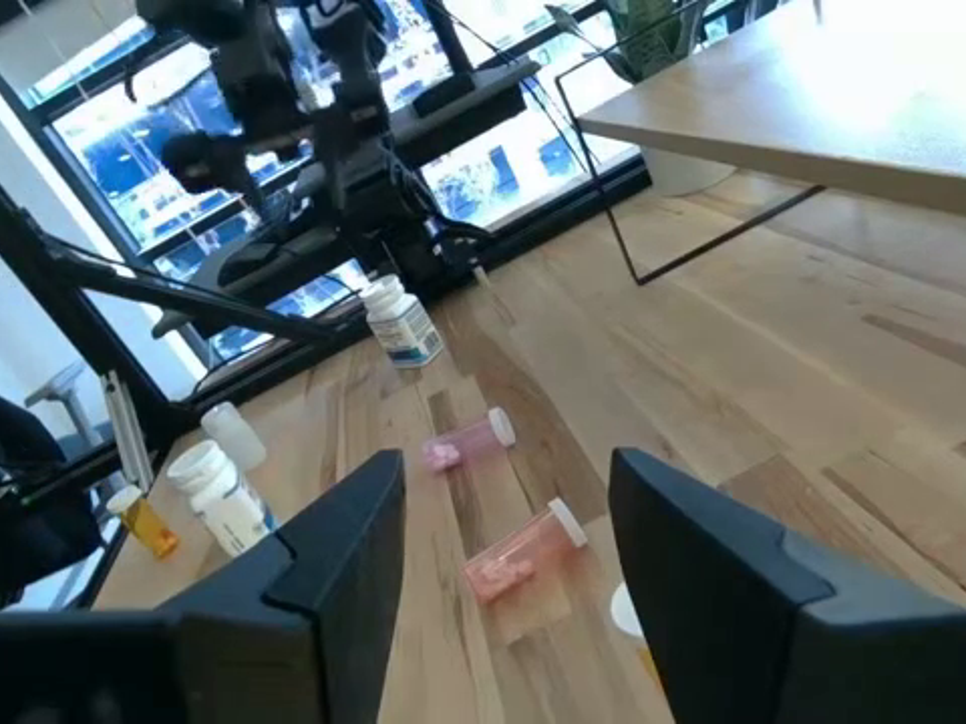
1. After rotating the photo 90 degrees counterclockwise, is the small white bottle near 399,322 lower or higher than the round white cap near 560,511?
lower
2. After swapping the round white cap near 560,511 with the small white bottle near 399,322, is the round white cap near 560,511 on the left or right side of the small white bottle near 399,322, as seen by the camera?
left
